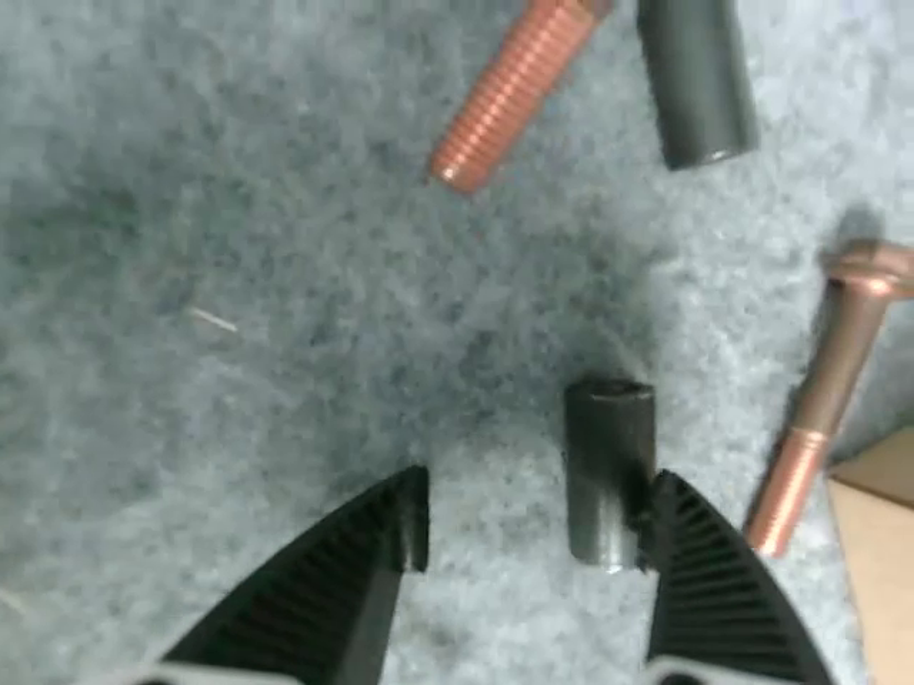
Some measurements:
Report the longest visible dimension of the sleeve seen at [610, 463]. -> close to 3.8 centimetres
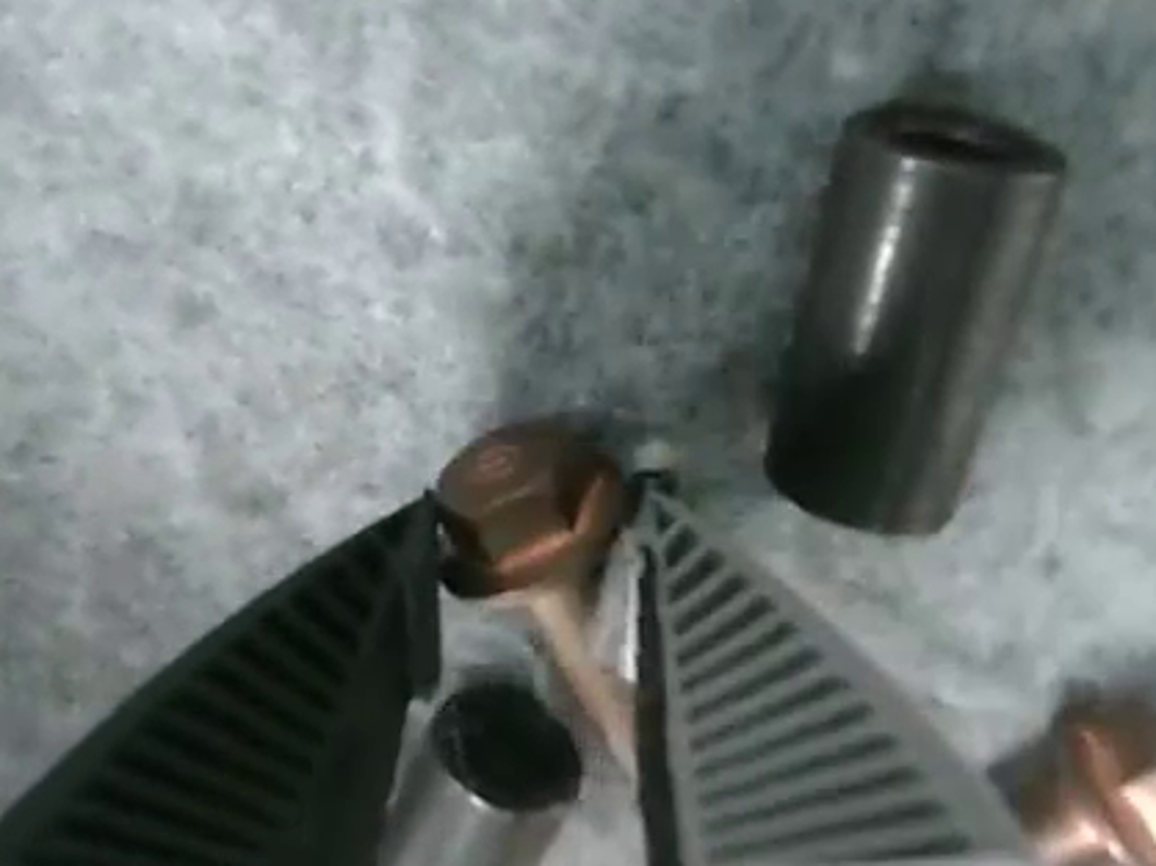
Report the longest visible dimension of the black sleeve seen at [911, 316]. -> close to 3.7 centimetres
